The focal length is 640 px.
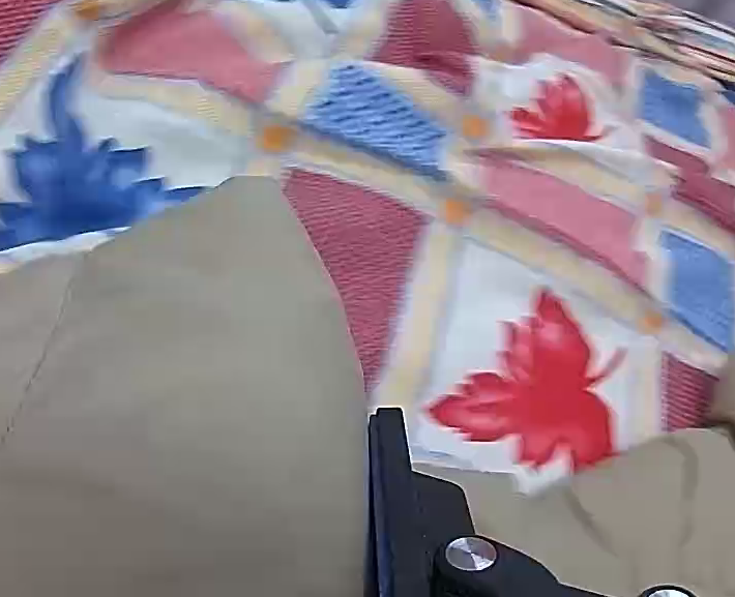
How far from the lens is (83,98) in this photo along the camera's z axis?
0.331 metres

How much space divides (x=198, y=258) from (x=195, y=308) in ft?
0.043

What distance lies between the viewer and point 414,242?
1.231 feet

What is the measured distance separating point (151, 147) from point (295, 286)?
0.257 m

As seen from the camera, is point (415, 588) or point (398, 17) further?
point (398, 17)

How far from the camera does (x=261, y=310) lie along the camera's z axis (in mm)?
120

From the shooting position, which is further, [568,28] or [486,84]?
[568,28]

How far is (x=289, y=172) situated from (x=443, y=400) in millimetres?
158

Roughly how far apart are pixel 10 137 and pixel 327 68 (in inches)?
8.61

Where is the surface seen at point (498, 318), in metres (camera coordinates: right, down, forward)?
(0.078, 0.012, 0.376)

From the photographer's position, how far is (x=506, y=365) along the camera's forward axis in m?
0.363

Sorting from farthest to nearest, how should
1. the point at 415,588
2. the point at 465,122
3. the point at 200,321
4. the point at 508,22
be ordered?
the point at 508,22, the point at 465,122, the point at 200,321, the point at 415,588

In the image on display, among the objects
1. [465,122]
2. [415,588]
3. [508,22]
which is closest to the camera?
[415,588]

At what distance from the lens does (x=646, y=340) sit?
1.384ft

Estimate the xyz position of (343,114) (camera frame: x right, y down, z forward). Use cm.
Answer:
(-1.6, -11.9, 40.3)

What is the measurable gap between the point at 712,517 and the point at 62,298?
1.099ft

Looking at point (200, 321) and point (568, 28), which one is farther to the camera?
point (568, 28)

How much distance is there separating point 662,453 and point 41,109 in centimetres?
39.5

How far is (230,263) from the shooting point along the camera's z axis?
12.6cm

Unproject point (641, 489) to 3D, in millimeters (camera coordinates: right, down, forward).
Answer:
(146, 103, 309)

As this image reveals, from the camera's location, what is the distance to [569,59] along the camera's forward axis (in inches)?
22.32

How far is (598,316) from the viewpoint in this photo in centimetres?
41.2

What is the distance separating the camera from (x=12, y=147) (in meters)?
0.294
